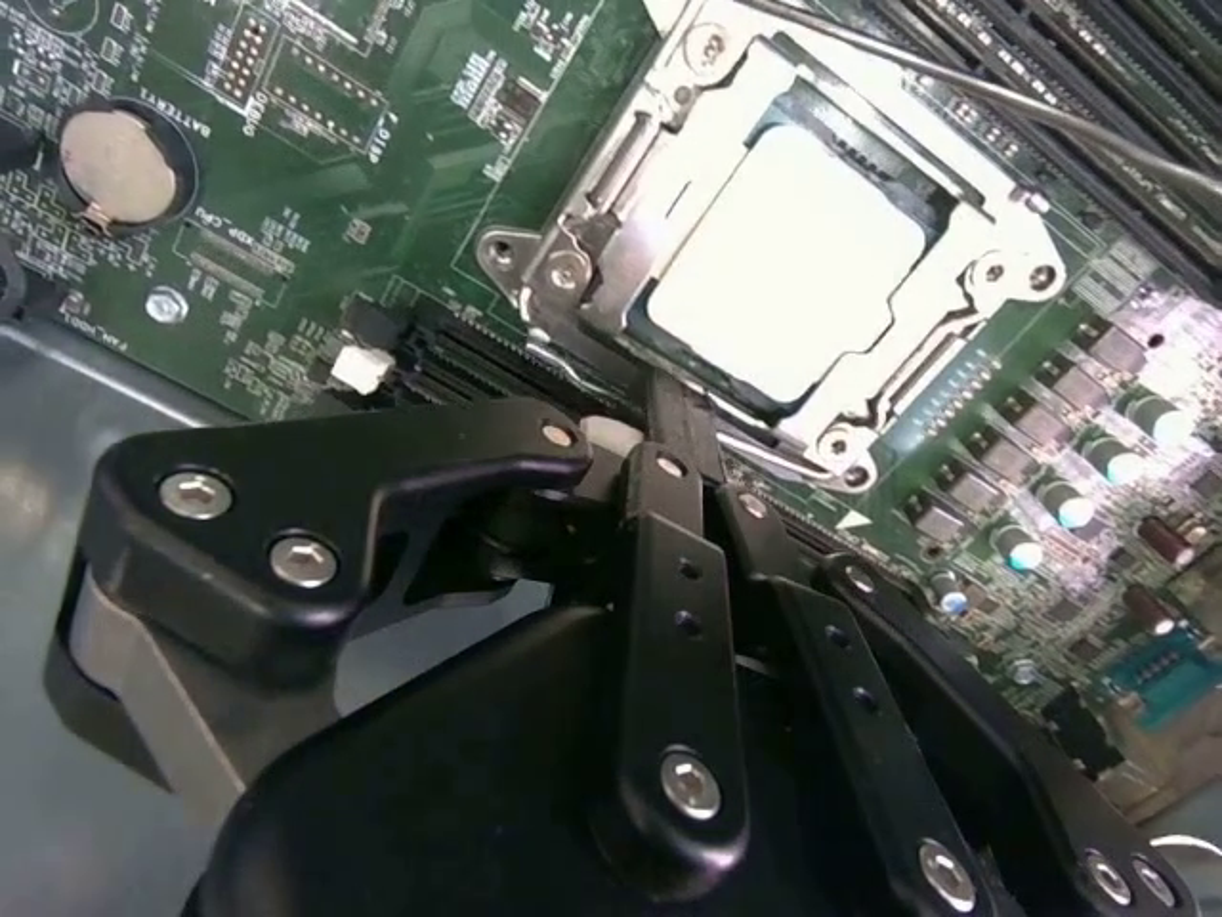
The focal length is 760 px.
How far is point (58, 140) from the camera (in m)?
0.141
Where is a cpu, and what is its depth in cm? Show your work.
Pixel: (789, 264)
Edges: (724, 372), (860, 176)
Size in pixels = √((860 − 724)² + (372 − 176)²) = 239 px
Real size ≈ 4.5 cm
Distance = focal length × real size ÷ size in pixels = 760 × 4.5 ÷ 239 = 14.3 cm
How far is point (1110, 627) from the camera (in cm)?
20.4
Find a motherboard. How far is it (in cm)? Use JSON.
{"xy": [285, 213], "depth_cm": 14.8}
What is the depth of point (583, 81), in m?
0.137
